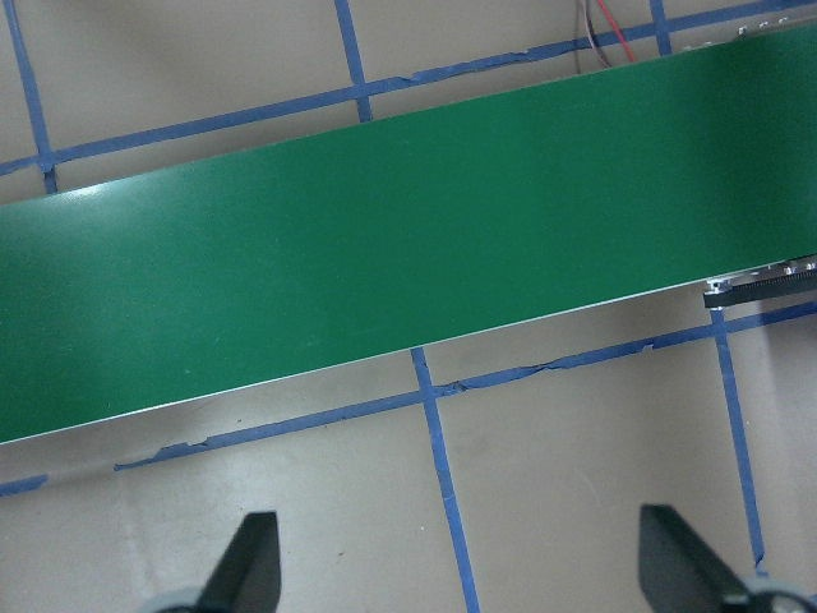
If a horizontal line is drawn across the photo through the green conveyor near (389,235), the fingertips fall below it.
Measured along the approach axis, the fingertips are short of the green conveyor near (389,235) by 240 mm.
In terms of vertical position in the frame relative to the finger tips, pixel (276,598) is further down.
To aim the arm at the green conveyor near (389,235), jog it 27 mm to the left and 78 mm up.
